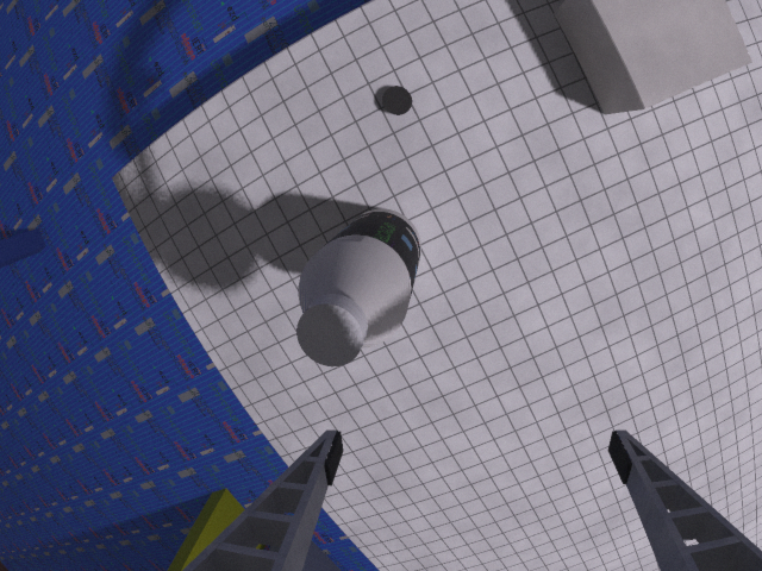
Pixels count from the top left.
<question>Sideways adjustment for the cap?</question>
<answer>Roughly 2.0 inches left for the cap.</answer>
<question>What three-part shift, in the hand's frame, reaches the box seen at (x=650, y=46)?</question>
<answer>4.4 inches right, 6.8 inches up and 5.4 inches forward in the gripper frame.</answer>
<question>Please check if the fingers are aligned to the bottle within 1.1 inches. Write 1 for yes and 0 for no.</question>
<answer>0</answer>
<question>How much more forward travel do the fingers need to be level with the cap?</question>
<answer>7.8 inches from the fingertips.</answer>
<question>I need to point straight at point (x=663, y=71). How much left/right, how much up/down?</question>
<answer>Approximately 4.8 inches right and 6.2 inches up.</answer>
